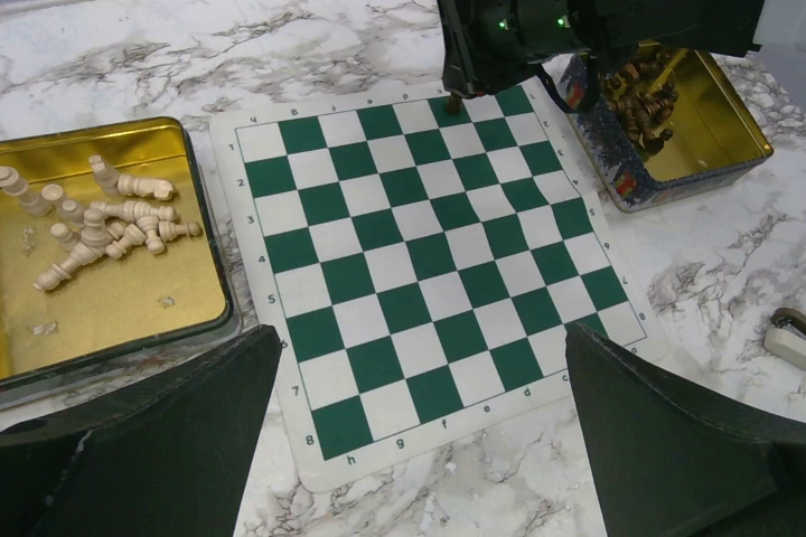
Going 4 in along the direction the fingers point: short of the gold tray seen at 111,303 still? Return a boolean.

true

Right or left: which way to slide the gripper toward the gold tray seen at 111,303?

left

